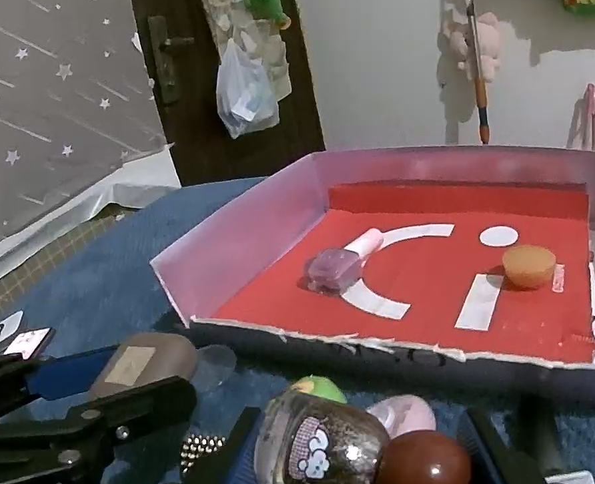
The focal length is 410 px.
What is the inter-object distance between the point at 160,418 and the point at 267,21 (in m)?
1.415

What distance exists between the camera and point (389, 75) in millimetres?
1454

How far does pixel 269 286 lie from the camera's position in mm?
328

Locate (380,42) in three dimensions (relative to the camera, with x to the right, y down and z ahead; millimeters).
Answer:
(282, -771, 1407)

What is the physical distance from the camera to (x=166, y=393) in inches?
5.65

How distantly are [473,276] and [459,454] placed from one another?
0.693ft

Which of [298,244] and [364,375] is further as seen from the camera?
[298,244]

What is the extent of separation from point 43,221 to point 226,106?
625 millimetres

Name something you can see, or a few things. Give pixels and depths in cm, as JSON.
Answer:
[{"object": "round brown cap", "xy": [424, 478], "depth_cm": 7.9}]

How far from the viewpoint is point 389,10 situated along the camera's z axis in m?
1.325

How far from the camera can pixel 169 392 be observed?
14.4 cm

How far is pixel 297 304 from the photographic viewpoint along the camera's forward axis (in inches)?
11.67

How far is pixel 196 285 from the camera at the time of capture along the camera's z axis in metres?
0.294

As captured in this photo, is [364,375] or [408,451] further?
[364,375]

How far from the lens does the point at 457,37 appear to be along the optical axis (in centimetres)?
118.6

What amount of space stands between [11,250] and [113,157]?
31.1 cm

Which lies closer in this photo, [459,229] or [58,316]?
[459,229]

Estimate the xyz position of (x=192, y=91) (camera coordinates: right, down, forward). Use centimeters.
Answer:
(-31.2, -44.1, 110.7)
